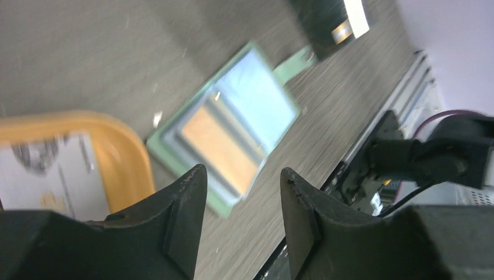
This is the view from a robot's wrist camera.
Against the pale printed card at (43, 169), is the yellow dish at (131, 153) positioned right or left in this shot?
right
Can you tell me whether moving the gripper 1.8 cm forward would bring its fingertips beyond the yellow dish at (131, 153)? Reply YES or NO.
NO
